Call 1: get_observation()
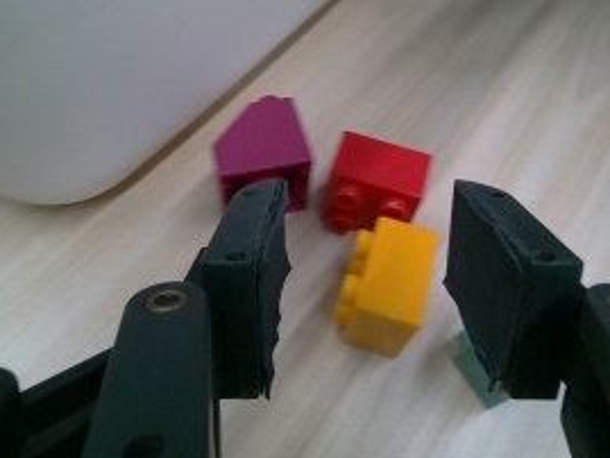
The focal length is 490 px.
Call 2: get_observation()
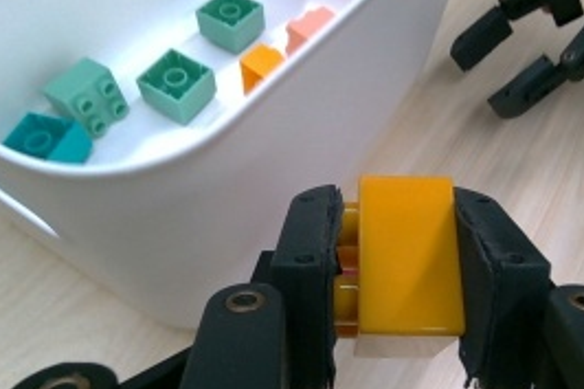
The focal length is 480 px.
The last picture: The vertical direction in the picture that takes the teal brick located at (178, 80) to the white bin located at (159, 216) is down.
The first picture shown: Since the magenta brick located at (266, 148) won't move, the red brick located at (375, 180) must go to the left in the image to meet it.
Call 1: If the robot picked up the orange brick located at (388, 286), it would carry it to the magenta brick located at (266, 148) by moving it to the left in the frame.
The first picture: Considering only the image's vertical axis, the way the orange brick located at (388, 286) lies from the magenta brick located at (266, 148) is down.
